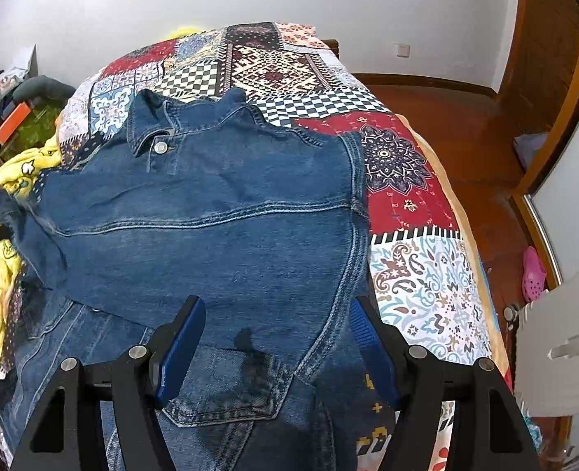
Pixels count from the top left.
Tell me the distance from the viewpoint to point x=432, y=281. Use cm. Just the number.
17.9
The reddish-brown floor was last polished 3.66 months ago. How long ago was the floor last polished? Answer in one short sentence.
The floor was last polished 3.66 months ago.
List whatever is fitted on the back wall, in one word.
Outlet
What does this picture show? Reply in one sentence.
Two dark gripper fingers are held over blue denim clothing spread out on a patchwork quilt in a room.
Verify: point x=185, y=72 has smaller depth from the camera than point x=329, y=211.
no
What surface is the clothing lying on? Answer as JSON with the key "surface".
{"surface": "patchwork quilt"}
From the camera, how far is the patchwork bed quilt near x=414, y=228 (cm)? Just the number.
20.8
